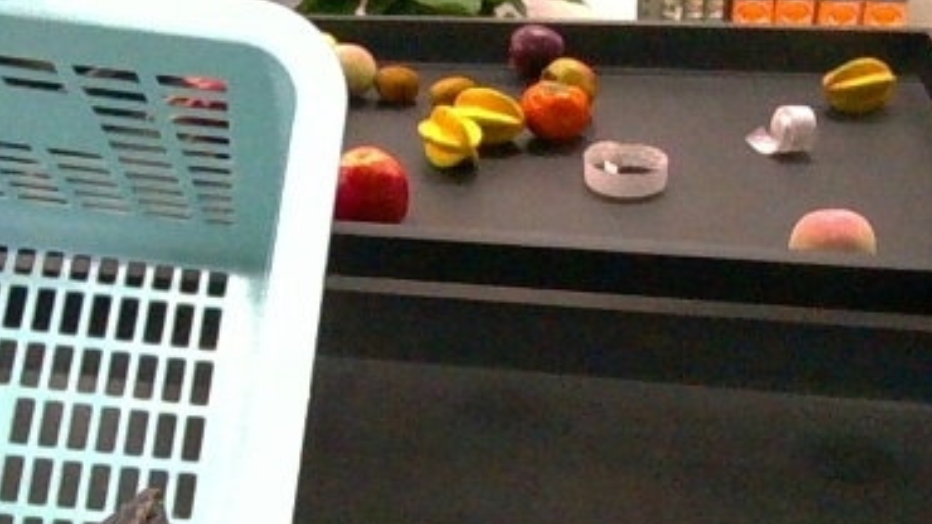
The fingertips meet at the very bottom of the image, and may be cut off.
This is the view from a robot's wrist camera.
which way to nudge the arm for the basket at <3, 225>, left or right That's left.
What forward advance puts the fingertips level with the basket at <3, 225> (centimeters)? About 35.0 cm, forward only.
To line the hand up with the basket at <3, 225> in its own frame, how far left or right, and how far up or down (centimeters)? Move the gripper 23.7 cm left and 14.2 cm down.
